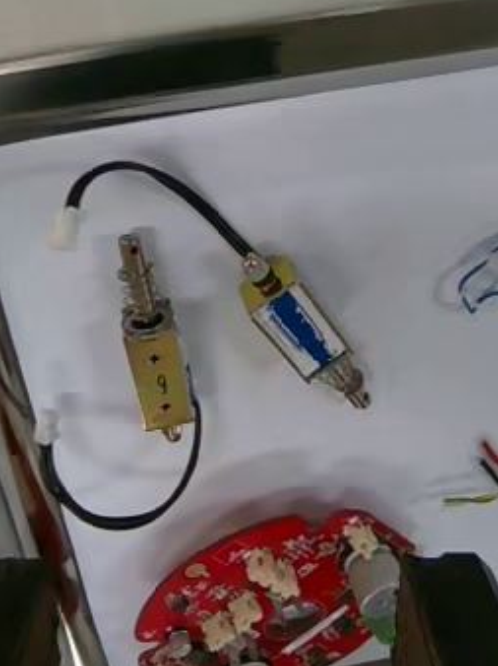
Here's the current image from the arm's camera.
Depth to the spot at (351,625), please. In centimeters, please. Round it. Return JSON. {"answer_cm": 28}
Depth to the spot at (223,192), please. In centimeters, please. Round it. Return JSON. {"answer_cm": 19}
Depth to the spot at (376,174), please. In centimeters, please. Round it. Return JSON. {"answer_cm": 20}
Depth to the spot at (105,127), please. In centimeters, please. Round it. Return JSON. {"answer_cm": 18}
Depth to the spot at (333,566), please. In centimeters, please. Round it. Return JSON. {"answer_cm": 25}
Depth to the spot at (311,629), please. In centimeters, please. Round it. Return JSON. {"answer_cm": 27}
